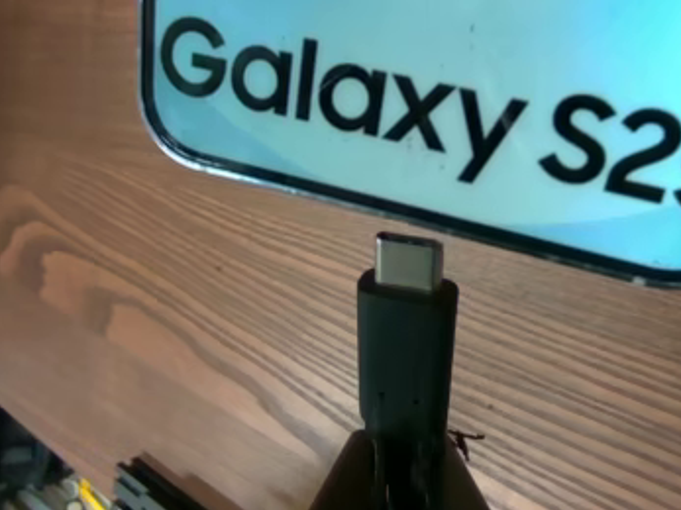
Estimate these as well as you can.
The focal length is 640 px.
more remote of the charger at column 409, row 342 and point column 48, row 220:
point column 48, row 220
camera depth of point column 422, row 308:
83 millimeters
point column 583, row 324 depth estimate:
302 millimeters
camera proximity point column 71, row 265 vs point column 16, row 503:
point column 71, row 265
